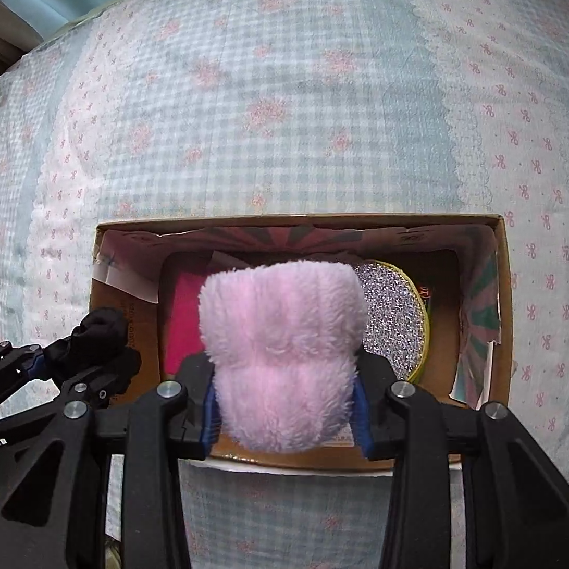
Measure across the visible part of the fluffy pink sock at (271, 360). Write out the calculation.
True size: about 4.2 cm
Edge pixels: (215, 369), (359, 346)
Apparent size = sqrt((359 - 215)^2 + (369 - 346)^2) = 146 px
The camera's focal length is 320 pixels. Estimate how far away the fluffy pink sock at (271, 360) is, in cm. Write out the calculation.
Depth = focal length * true size / apparent size = 320 * 4.2 / 146 = 9.2 cm
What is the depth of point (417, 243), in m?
0.232
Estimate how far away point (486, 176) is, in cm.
26.6
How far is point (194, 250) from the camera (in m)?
0.297
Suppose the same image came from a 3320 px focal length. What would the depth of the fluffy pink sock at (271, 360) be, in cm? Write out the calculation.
Depth = focal length * true size / apparent size = 3320 * 4.2 / 146 = 95.5 cm
